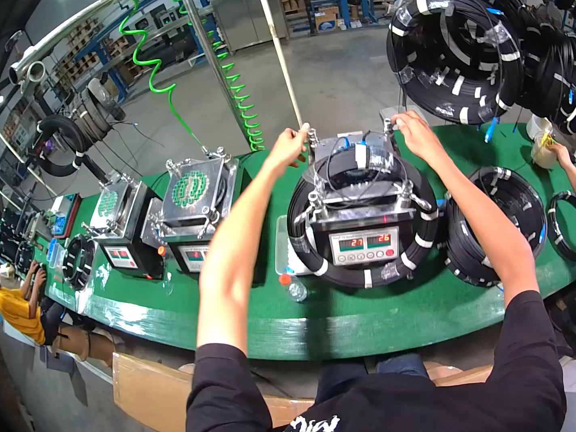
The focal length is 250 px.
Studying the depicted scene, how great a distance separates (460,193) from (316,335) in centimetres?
49.1

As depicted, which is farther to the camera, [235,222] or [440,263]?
[440,263]

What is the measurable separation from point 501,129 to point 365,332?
0.950 metres

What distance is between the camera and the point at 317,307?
2.094 feet

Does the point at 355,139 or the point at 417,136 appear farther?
the point at 355,139

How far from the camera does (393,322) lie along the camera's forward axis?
55.6 cm

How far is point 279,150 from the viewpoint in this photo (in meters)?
0.491

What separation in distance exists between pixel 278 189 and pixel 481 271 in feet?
2.160

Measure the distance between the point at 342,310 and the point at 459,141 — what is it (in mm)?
710

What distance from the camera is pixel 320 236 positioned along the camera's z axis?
0.546 m

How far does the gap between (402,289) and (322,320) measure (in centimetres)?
22.6

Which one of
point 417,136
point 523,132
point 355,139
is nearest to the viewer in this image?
point 417,136

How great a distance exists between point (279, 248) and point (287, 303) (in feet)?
0.520

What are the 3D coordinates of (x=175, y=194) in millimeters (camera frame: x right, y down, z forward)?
(-290, -49, 589)

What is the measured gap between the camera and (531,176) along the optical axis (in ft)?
1.874

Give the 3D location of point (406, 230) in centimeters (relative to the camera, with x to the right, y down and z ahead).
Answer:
(27.1, 3.8, 52.7)

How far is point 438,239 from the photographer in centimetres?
58.1

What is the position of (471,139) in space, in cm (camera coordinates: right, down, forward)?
(67.0, -27.0, 69.2)

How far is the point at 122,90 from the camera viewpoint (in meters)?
4.812

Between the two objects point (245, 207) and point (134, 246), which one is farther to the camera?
point (134, 246)

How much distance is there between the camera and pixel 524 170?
1.923ft

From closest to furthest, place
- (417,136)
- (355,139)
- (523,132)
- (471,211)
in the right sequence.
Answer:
1. (471,211)
2. (417,136)
3. (355,139)
4. (523,132)

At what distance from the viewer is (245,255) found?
14.12 inches
